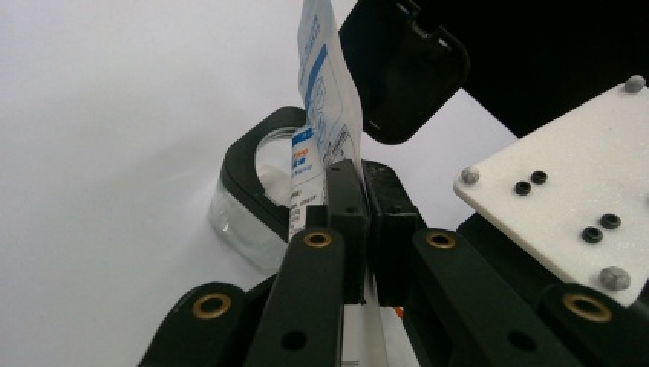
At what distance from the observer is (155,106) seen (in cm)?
26.3

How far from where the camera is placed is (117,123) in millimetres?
244

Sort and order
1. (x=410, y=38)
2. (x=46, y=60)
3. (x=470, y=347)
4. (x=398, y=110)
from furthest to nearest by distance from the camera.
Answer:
(x=46, y=60)
(x=398, y=110)
(x=410, y=38)
(x=470, y=347)

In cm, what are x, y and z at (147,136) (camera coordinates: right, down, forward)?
(-13.3, -3.5, 24.9)

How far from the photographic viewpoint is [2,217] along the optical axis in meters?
0.191

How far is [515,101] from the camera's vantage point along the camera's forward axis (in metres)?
0.699

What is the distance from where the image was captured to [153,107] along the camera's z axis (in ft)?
0.860

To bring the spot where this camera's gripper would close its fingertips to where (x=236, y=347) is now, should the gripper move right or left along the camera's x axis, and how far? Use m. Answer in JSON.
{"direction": "left", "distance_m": 0.024}

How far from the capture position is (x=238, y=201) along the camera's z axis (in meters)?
0.180

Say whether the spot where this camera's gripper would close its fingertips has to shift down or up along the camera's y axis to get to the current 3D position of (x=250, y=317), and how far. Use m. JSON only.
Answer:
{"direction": "down", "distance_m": 0.023}

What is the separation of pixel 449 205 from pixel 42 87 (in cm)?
36.2

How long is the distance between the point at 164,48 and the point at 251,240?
0.666ft

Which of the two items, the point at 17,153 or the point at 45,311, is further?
the point at 17,153

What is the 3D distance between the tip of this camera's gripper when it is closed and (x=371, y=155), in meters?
0.228

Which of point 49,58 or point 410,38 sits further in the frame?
point 49,58

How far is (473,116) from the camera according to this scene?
1.465ft

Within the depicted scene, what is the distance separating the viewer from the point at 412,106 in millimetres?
195

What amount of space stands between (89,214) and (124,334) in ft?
0.256

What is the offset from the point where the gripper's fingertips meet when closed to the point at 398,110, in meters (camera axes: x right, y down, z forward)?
(0.035, -0.046, 0.088)

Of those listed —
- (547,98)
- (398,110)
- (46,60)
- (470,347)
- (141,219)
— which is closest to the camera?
(470,347)

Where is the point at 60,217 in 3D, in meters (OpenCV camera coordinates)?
(-0.162, 0.021, 0.202)

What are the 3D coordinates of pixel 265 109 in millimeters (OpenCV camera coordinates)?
(-54, -69, 307)

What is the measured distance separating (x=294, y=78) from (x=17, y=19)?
0.222 meters

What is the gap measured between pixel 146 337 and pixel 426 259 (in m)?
0.190

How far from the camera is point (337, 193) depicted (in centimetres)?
9.2

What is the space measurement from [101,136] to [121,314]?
12.5 cm

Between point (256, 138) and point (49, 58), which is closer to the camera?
point (256, 138)
